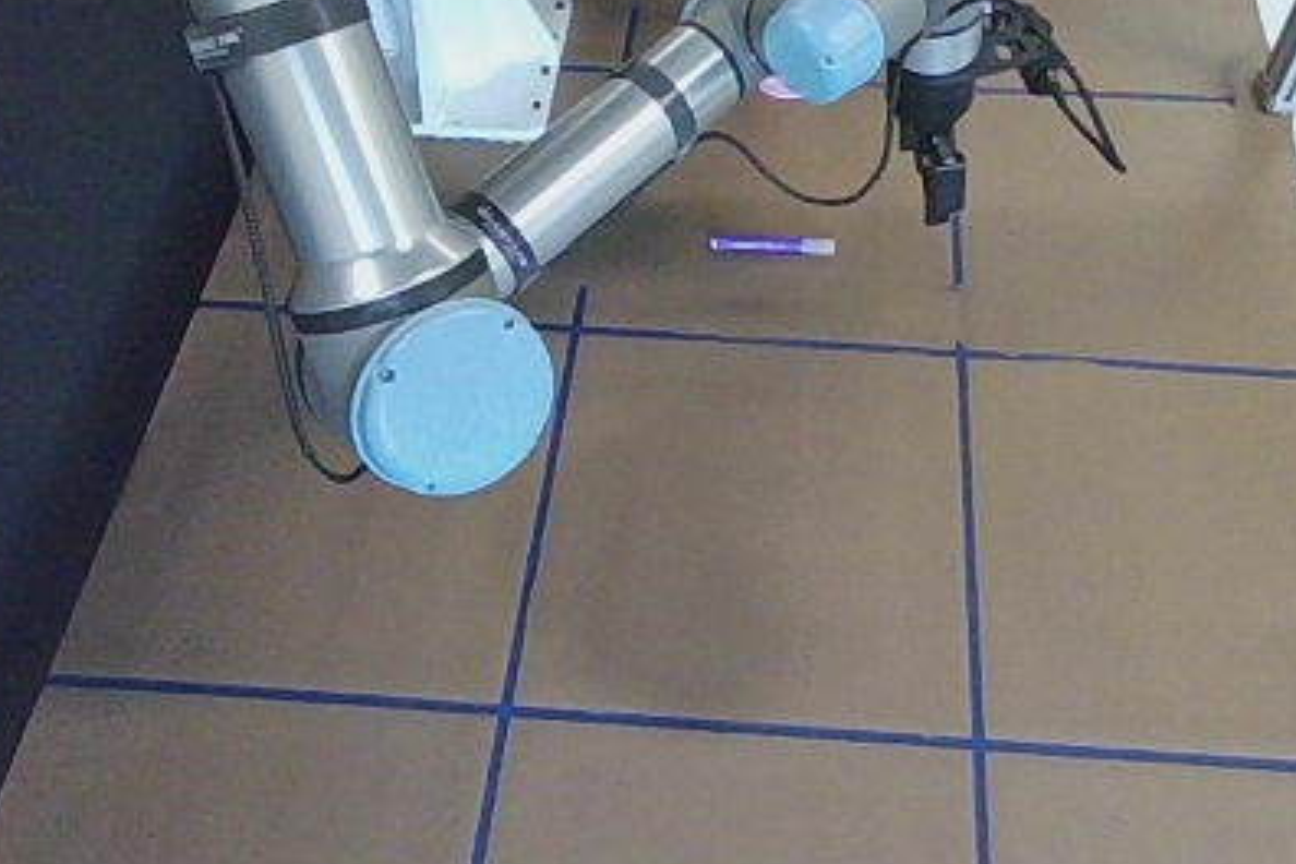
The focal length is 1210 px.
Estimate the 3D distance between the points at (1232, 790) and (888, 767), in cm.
27.9
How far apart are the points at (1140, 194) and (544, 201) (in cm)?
78.7
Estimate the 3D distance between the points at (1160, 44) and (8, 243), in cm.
129.4
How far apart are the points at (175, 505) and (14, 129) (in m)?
0.36
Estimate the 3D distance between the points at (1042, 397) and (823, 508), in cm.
25.7
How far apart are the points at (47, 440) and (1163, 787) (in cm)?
107.9
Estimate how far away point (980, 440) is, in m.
1.18
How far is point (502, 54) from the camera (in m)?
1.46
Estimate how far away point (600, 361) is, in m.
1.23
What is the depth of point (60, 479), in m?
1.23
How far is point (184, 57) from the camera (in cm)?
63.3
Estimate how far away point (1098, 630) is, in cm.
106.4
